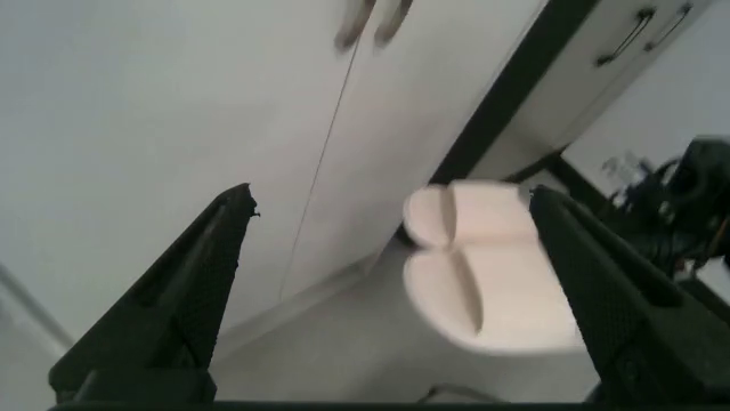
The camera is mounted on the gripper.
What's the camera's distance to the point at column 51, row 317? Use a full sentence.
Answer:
The depth of the point at column 51, row 317 is 25.9 cm.
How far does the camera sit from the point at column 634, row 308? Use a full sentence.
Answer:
The camera is separated from the point at column 634, row 308 by 7.9 cm.
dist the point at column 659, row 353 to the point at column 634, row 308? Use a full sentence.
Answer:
From the point at column 659, row 353 to the point at column 634, row 308 it is 1.0 cm.
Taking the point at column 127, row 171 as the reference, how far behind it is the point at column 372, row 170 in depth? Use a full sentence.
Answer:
How much farther the point at column 372, row 170 is than the point at column 127, row 171 from the camera: 24.1 cm.
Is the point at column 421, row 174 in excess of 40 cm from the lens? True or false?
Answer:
True
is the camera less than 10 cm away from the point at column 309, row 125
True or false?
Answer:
False
